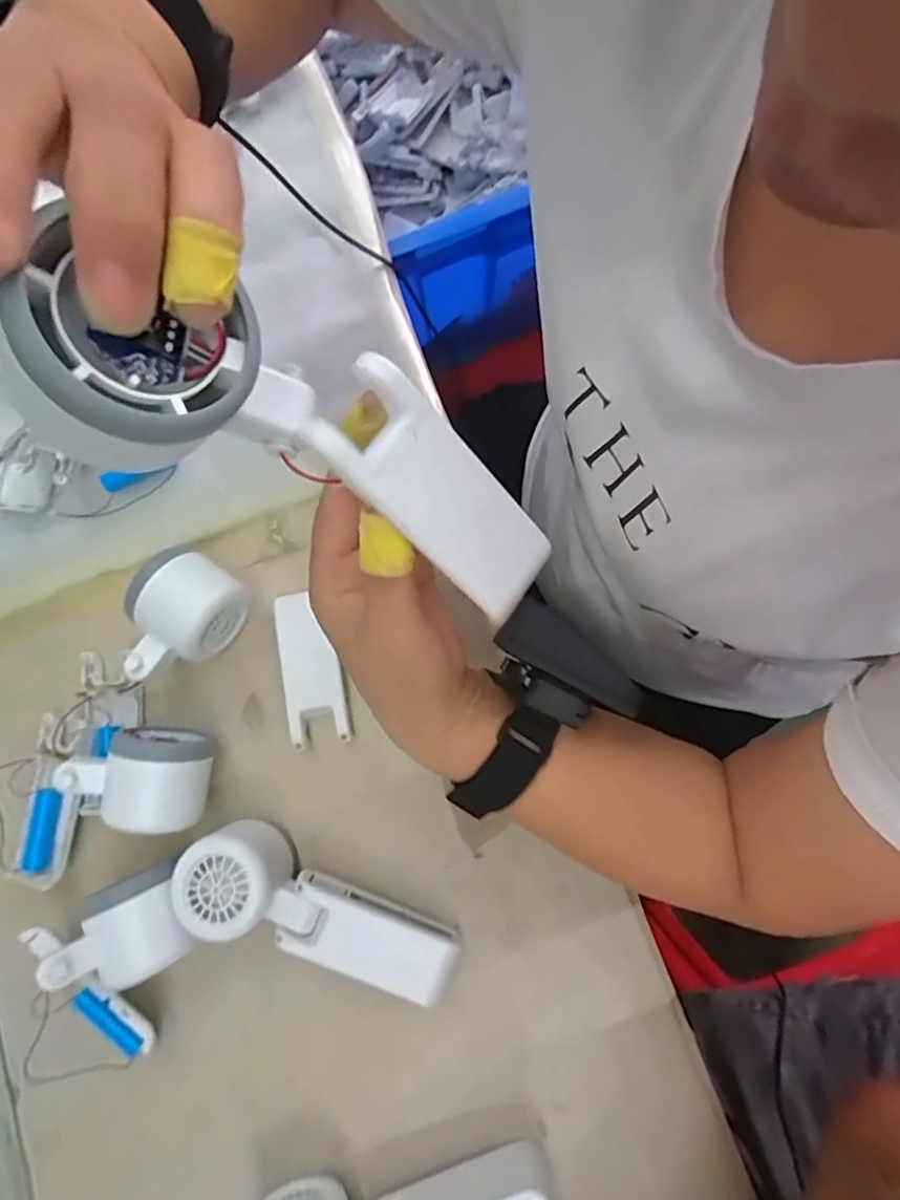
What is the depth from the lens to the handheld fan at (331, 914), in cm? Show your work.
Opposite edges: (175, 864), (459, 949)
True size across the view: about 17.6 cm
Size in pixels = sqrt((459 - 175)^2 + (949 - 864)^2) = 296 px
Focal length: about 600 px
Depth = focal length * true size / size in pixels = 600 * 17.6 / 296 = 35.7 cm
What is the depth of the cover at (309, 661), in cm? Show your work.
Opposite edges: (282, 596), (307, 747)
True size across the view: about 10.2 cm
Size in pixels = sqrt((307 - 282)^2 + (747 - 596)^2) = 153 px
Depth = focal length * true size / size in pixels = 600 * 10.2 / 153 = 40.0 cm
